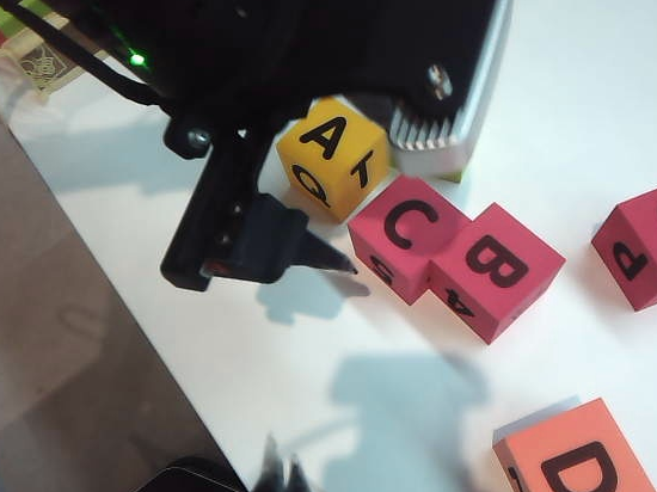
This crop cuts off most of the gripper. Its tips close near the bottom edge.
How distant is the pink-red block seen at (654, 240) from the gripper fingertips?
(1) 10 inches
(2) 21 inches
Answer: 1
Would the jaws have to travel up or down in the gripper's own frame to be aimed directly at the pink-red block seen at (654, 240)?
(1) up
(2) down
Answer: 2
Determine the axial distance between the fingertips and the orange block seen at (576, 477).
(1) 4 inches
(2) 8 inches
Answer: 1
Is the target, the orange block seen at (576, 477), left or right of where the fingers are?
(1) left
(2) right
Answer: 2
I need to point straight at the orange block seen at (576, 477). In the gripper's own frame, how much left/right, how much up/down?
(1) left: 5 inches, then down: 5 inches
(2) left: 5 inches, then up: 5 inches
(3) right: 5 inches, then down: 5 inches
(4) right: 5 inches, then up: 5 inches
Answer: 3
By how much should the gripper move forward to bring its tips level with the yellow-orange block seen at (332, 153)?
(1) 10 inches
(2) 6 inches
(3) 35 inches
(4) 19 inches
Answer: 1
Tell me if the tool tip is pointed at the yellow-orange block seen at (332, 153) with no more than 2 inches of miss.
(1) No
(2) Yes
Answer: 2
